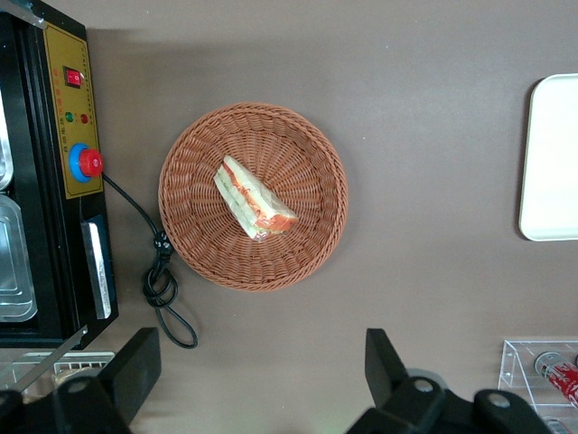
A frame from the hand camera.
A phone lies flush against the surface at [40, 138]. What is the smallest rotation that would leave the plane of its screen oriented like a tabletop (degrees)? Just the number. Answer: 25
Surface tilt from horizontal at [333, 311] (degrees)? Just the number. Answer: 0
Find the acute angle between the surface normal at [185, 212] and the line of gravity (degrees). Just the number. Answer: 57
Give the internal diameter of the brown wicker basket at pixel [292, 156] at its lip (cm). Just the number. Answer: 27.1
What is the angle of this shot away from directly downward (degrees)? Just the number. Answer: 11
